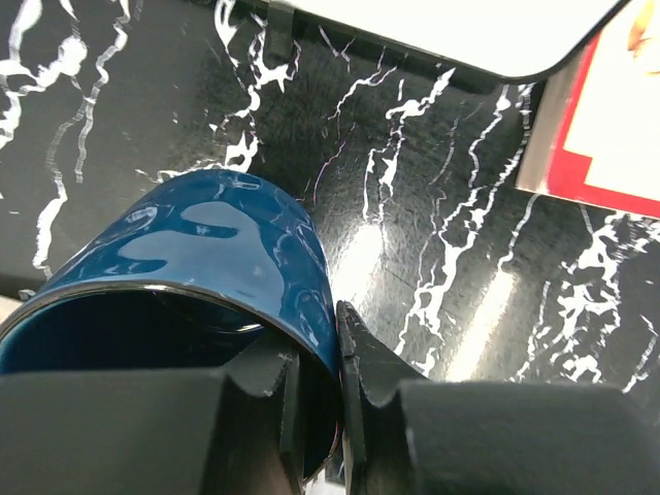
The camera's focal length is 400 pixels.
### How far does the camera sit from the glossy dark blue plastic cup located at column 205, row 248, in millimetres? Just the number.
91

### depth from camera for the spot at column 131, row 197
Measure in millimetres. Just the number.
245

### Camera distance of the spot at column 107, row 60, in millimetres? Just the number.
224

### Of the spot at column 315, row 303 and the spot at column 339, row 194, which lies nearer to the camera?
spot at column 315, row 303

